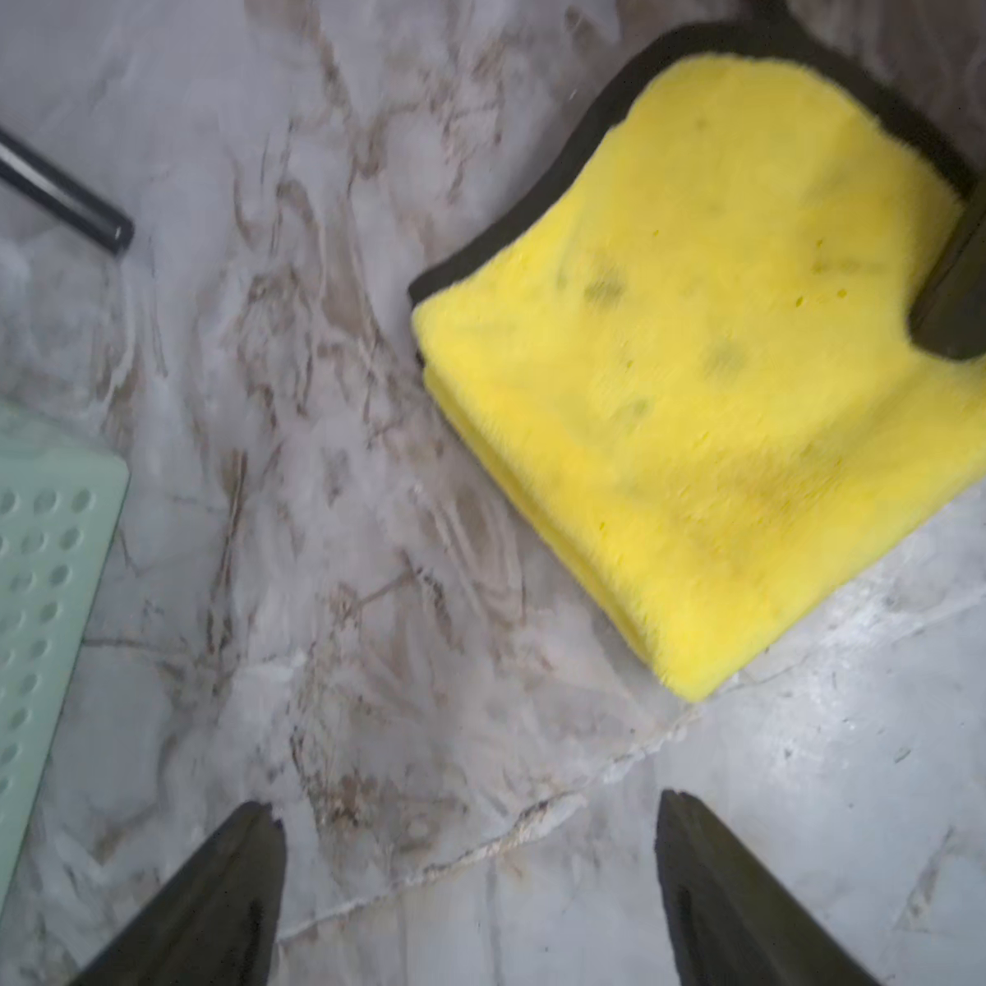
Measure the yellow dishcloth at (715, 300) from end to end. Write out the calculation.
Real size ≈ 13.7 cm
Endpoints: (593, 155), (910, 531)
Apparent size = √((910 − 593)² + (531 − 155)²) = 492 px
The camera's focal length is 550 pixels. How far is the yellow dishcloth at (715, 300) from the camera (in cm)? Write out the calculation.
Distance = focal length × real size / apparent size = 550 × 13.7 / 492 = 15.3 cm
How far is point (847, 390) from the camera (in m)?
0.157
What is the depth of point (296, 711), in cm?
21.5
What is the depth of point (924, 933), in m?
0.173
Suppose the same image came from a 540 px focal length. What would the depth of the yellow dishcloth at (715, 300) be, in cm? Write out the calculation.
Distance = focal length × real size / apparent size = 540 × 13.7 / 492 = 15.0 cm
